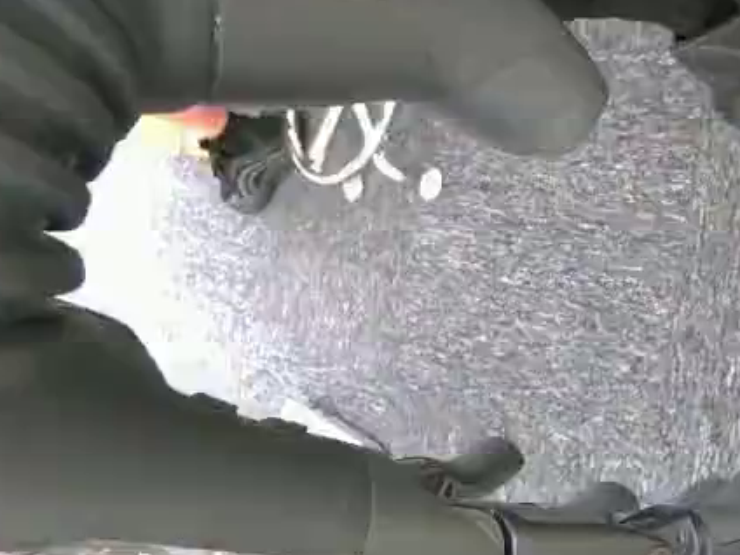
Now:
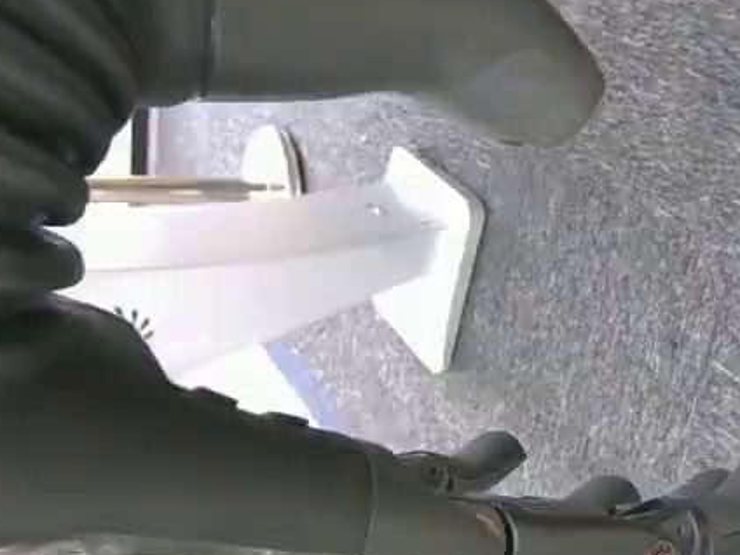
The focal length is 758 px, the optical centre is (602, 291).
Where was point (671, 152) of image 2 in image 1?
[560, 378]
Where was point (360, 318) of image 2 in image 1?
out of view
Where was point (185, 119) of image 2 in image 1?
hidden
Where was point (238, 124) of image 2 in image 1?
hidden
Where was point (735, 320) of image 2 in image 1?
hidden
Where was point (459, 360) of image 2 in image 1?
out of view
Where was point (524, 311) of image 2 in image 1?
hidden
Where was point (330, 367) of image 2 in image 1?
out of view
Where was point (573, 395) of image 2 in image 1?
out of view
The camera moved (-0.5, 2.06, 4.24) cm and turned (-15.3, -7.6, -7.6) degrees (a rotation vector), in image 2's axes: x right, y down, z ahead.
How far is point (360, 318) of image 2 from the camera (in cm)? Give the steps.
Match in image 1: out of view, so can't triangulate
Depth ≈ 151.0 cm
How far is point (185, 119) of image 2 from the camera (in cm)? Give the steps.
Match in image 1: hidden, so can't triangulate
Depth ≈ 225.4 cm
